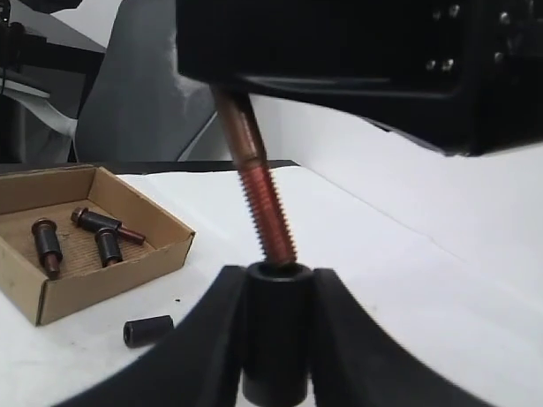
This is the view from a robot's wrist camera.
1. how much deeper in the frame is the white cloth at pixel (428, 254) than the cardboard box at pixel (119, 271)
0.303 m
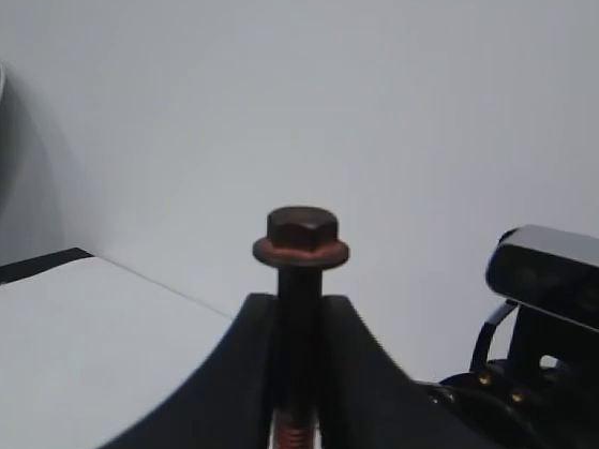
2. how much deeper in the frame is the spot at pixel (496, 62) than the spot at pixel (56, 448)
0.094 m
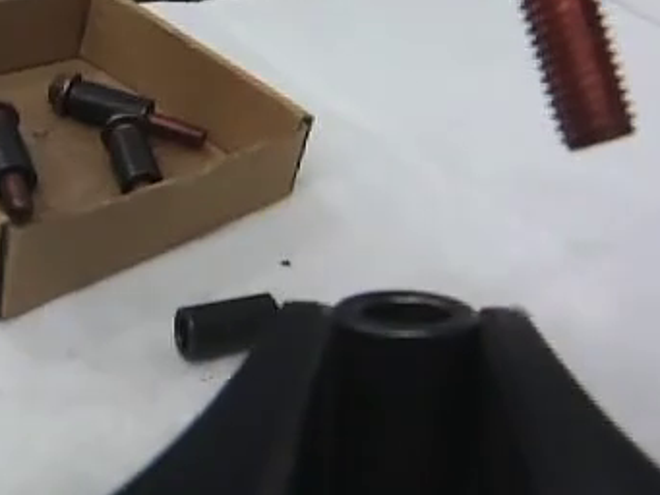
3. how much deeper in the frame is the spot at pixel (614, 217) than the spot at pixel (206, 468)
0.390 m
